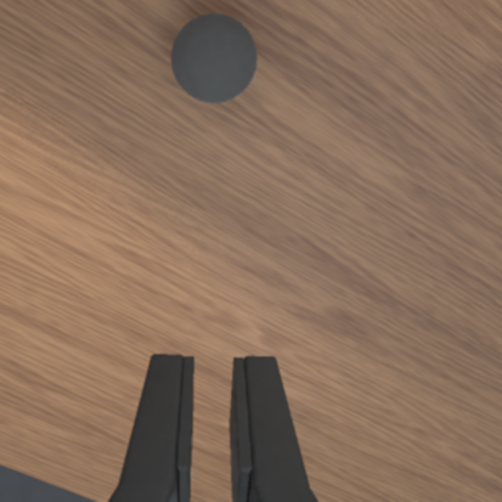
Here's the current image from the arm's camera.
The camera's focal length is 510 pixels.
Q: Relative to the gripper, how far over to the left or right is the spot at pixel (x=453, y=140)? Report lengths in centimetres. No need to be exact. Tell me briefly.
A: For the spot at pixel (x=453, y=140): 19 centimeters to the right.
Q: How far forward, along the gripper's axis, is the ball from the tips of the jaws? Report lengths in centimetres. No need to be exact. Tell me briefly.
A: Around 24 centimeters forward.
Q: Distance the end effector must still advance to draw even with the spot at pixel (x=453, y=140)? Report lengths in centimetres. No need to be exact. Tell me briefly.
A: Around 30 centimeters forward.
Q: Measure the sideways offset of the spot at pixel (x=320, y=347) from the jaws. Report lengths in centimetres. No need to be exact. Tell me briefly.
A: For the spot at pixel (x=320, y=347): 10 centimeters to the right.
